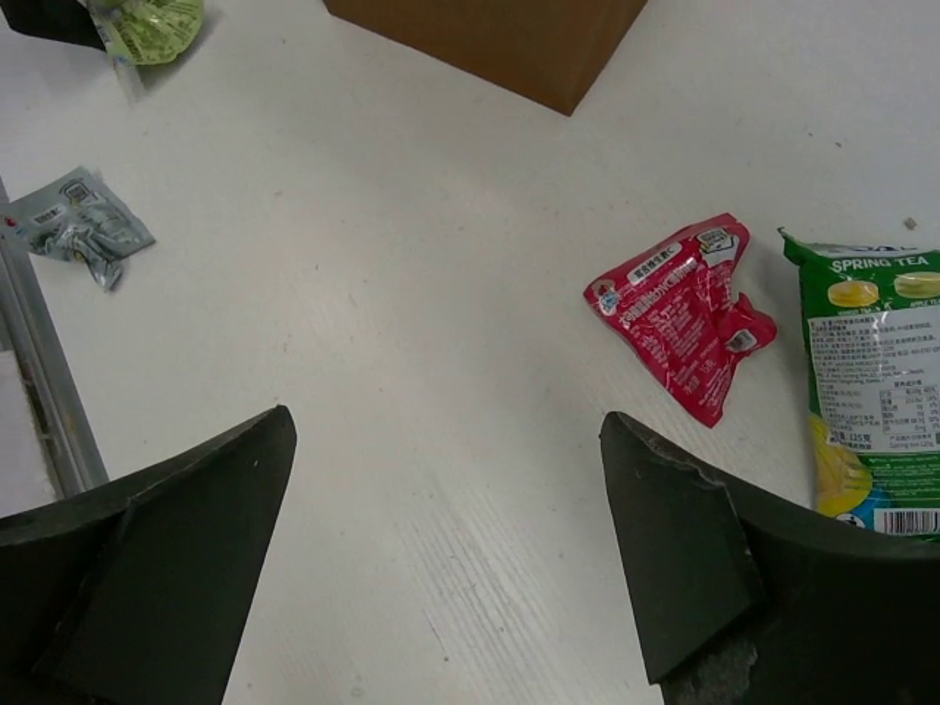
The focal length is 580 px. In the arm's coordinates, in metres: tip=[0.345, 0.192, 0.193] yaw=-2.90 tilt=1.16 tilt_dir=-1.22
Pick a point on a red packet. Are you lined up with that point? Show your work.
Red packet: pixel (667, 300)
Spot straight below the gripper: (537, 472)
Gap right in the picture ≈ 0.073 m
Gap up in the picture ≈ 0.087 m
Picture right, in the arm's axes = (cos(yaw), sin(yaw)) = (cos(-2.90), sin(-2.90)) = (-0.971, -0.239)
Picture up, in the arm's axes = (-sin(yaw), cos(yaw)) = (0.239, -0.971)
Move = gap right × picture right + gap up × picture up = 0.073 × (-0.971, -0.239) + 0.087 × (0.239, -0.971) = (-0.050, -0.102) m
Target = tip + move = (0.345, 0.192) + (-0.050, -0.102) = (0.295, 0.090) m
Length of the move = √((-0.050)² + (-0.102)²) = 0.114 m
Lined up (within 0.02 m)? 0.114 ≥ 0.02, so no
